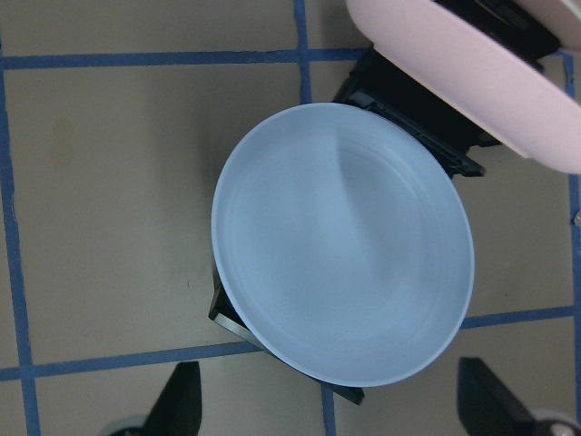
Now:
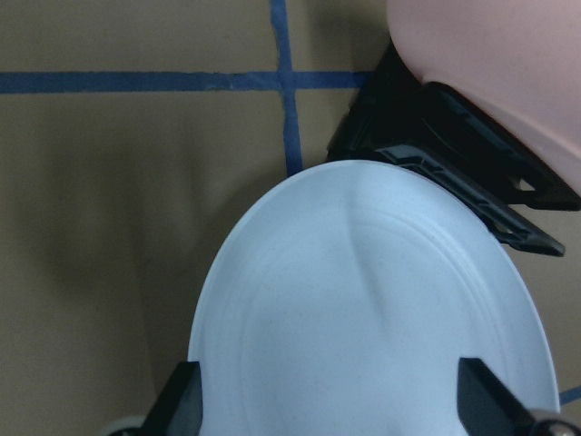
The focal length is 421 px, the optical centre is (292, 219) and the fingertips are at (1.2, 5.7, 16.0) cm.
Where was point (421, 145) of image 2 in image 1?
[370, 93]
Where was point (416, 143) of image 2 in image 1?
[366, 91]
